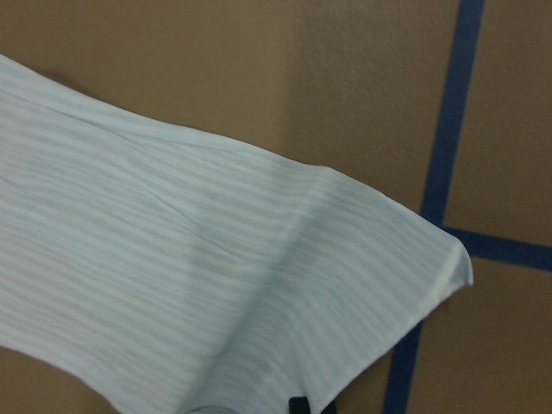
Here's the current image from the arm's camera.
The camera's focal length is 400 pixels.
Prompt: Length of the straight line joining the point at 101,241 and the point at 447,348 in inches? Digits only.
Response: 6.2

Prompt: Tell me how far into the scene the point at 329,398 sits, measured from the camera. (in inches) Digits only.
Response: 6.5

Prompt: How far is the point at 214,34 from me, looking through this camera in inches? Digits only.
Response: 6.9

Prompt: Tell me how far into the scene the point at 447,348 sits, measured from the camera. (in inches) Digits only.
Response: 6.6

